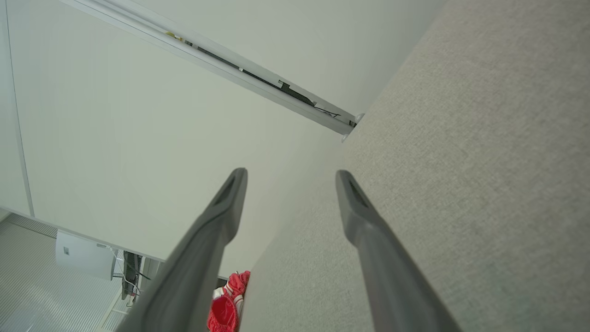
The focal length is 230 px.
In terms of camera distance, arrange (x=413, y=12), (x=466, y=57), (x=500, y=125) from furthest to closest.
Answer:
1. (x=413, y=12)
2. (x=466, y=57)
3. (x=500, y=125)

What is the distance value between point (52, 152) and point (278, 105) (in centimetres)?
85.7

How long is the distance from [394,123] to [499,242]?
0.178 meters

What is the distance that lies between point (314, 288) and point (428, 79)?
28.6cm

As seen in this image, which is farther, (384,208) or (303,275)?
(303,275)

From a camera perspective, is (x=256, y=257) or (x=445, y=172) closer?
(x=445, y=172)

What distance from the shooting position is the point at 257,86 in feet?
2.107

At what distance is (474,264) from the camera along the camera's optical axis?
0.449 feet

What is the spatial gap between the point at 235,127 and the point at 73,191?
772mm

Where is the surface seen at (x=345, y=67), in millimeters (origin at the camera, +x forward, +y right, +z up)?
(609, 141, 259)

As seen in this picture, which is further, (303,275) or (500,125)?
(303,275)

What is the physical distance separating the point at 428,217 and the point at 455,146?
63 mm

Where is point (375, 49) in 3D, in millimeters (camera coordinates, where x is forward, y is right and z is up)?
(580, 212, 294)

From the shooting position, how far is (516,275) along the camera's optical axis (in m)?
0.116

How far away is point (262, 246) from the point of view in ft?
3.342

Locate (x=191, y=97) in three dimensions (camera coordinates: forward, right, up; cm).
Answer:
(66.5, -30.3, 19.2)

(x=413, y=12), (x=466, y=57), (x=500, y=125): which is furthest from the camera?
(x=413, y=12)

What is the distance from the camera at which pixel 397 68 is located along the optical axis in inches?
23.60

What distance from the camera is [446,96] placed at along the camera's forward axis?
21.5 centimetres

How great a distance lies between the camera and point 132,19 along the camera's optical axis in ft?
1.835

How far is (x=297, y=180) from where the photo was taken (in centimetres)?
81.4

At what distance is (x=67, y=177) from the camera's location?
0.849m

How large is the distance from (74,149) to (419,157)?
3.489ft
